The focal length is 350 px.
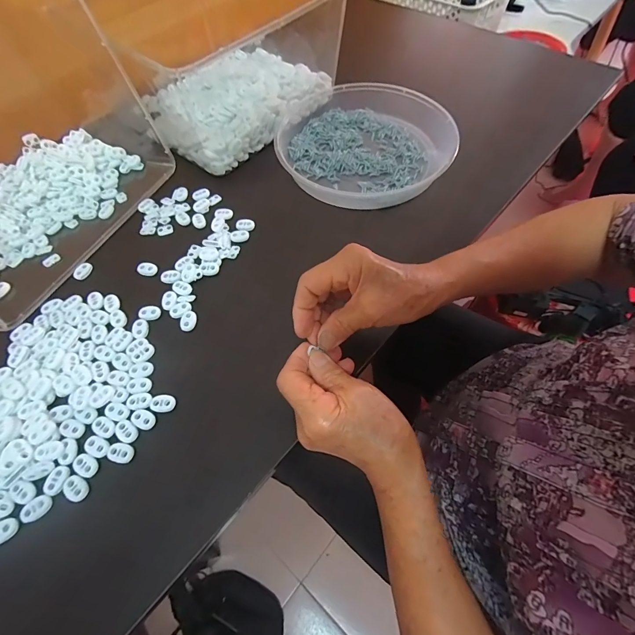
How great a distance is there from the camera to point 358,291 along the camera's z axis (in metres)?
0.264

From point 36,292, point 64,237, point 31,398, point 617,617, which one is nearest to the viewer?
point 617,617

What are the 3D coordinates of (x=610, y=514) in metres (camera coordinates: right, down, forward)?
(0.170, 0.115, 0.201)

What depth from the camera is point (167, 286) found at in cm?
38.4

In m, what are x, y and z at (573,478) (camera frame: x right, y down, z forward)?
(0.166, 0.105, 0.225)

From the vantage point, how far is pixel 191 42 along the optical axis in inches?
24.70

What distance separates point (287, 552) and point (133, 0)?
116.2 cm

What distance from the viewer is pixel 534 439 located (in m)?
0.254

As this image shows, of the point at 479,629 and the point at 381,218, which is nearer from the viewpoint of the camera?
the point at 479,629

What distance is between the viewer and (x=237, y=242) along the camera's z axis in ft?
1.367

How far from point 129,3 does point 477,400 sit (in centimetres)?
74.2

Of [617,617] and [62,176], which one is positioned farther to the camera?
[62,176]

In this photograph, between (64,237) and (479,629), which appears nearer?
(479,629)

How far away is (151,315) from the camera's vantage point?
367mm

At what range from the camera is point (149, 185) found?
47.0 cm

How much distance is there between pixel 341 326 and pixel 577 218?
23.1cm

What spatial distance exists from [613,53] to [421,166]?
5.628 feet

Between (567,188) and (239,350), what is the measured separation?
1.609m

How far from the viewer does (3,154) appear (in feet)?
1.667

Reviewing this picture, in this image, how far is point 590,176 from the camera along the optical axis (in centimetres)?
132.3

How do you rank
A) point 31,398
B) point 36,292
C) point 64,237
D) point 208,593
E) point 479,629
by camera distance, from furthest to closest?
1. point 208,593
2. point 64,237
3. point 36,292
4. point 31,398
5. point 479,629

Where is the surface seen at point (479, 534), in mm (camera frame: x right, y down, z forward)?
(135, 180, 288)

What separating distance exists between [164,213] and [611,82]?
73.8cm
